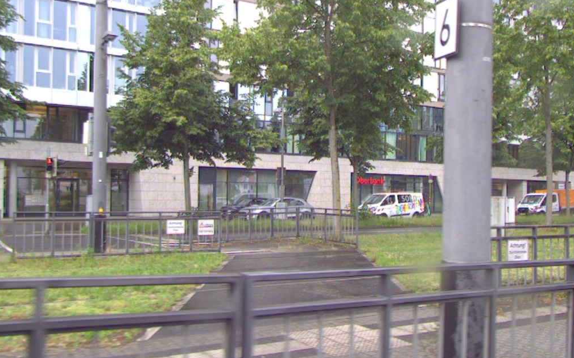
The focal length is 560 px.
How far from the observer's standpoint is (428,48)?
3.94 meters

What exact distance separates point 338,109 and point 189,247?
917 centimetres

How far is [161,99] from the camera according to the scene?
79.7 ft

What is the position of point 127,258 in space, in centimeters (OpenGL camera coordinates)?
(-306, -148, -1070)

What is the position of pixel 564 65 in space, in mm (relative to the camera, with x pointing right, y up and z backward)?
(10879, 4268, -22235)

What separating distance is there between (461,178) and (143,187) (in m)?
37.0

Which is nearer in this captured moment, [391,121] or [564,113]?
[391,121]

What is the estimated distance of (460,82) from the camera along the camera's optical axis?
12.3 ft

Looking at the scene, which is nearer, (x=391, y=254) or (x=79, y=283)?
(x=79, y=283)

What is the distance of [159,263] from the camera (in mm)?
9715

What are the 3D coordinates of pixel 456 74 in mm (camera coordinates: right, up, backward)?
(1136, 673, -3787)

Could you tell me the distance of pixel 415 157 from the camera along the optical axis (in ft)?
172

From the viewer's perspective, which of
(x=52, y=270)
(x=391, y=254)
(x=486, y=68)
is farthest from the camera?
(x=391, y=254)

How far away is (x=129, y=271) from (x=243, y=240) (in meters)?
7.10

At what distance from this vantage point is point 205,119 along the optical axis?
1131 inches

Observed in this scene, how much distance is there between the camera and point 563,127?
136 ft

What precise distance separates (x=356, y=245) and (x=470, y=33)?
10.3 metres

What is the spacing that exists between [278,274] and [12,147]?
3106 centimetres

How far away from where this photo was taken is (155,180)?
3952cm

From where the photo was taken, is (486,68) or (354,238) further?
(354,238)

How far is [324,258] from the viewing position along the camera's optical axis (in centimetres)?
1107

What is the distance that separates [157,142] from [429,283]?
815 inches

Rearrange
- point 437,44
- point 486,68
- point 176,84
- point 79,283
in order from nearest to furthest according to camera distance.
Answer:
point 486,68 → point 437,44 → point 79,283 → point 176,84
